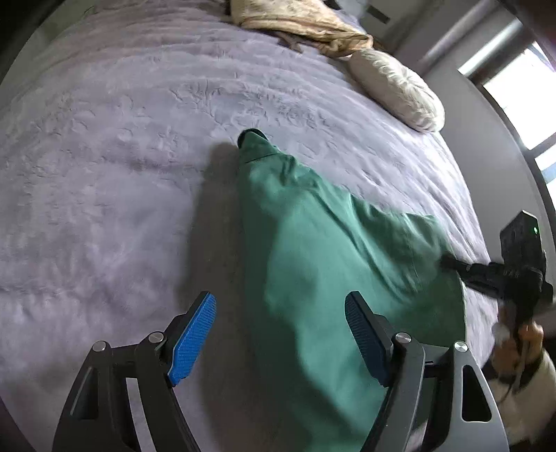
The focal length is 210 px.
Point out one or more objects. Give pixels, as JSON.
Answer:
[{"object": "green garment", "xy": [313, 250]}]

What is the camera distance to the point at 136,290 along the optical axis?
0.515ft

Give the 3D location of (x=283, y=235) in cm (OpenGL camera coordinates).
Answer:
(0.3, 0.1, -17.9)

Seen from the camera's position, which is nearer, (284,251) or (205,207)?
(284,251)

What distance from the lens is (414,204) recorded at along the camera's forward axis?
352mm

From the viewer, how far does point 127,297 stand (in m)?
0.151

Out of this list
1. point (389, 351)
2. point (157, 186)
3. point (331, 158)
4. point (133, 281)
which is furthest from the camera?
point (331, 158)

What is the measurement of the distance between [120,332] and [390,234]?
0.319 m

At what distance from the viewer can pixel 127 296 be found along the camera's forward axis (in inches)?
5.95

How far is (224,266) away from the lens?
0.655ft

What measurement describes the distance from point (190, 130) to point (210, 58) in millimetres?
241

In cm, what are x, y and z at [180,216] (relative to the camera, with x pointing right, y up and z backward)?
(-10.0, 2.0, -20.0)

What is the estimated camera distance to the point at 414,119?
1.385 feet

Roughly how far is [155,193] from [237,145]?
0.120 meters

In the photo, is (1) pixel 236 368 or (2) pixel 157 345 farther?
(1) pixel 236 368

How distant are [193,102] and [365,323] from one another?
34.2 centimetres

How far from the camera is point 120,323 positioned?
5.45 inches

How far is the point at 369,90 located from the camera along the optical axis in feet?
1.407
